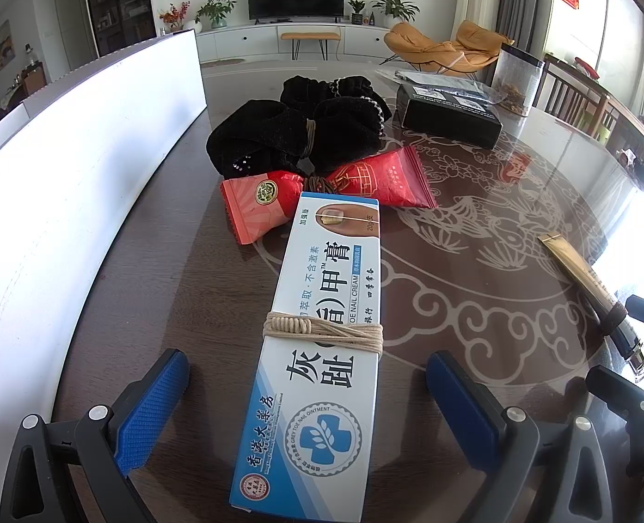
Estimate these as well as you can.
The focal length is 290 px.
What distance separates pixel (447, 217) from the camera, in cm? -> Close to 17 cm.
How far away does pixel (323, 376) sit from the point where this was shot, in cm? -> I'd say 9 cm.
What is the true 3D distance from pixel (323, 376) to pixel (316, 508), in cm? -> I'd say 4 cm.
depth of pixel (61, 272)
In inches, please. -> Pixel (61, 272) sits about 4 in away.
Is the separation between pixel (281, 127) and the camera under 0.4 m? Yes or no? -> Yes.
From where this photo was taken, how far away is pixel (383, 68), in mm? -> 401 mm or so.
